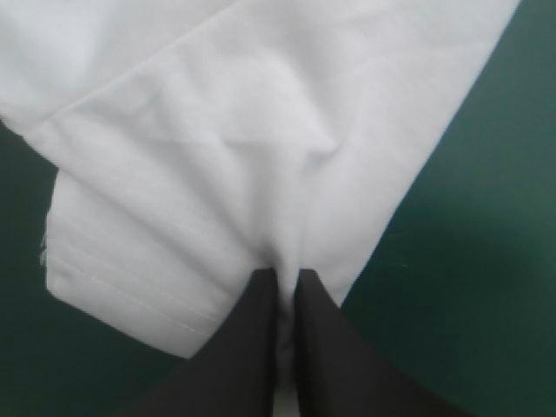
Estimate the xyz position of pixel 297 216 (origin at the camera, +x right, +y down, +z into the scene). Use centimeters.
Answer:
(0.6, 0.8, 12.0)

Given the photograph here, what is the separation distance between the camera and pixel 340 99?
115mm

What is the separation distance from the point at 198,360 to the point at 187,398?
0.013m

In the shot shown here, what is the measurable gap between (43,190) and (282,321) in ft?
0.292

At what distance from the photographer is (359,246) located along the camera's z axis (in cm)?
12.5

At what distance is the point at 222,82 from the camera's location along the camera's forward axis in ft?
0.393

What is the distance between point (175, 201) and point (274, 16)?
2.30 inches

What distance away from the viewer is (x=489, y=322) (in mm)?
126

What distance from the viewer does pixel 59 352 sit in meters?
0.154

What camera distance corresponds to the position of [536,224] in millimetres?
118

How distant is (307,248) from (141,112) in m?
0.062

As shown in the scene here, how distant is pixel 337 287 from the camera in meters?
0.128

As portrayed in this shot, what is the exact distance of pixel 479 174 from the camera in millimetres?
117

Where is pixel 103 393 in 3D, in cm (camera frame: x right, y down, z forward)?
(-6.2, 7.3, 15.4)

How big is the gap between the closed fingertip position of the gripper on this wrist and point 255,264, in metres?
0.013

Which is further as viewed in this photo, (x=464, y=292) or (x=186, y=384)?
(x=464, y=292)

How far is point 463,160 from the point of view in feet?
0.384

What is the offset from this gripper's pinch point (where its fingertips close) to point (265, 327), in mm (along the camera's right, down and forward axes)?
(-4, -4, -35)

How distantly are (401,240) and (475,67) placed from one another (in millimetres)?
50

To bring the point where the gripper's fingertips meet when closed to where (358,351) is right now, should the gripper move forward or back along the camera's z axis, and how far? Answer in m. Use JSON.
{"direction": "back", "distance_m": 0.044}

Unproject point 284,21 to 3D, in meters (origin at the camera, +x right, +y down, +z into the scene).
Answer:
(0.002, -0.044, 0.114)

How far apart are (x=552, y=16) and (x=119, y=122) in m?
0.117

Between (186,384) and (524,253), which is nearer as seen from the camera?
(186,384)

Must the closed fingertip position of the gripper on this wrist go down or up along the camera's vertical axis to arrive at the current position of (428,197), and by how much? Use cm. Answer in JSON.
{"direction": "up", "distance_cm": 2.9}

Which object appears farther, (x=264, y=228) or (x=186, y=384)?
(x=264, y=228)
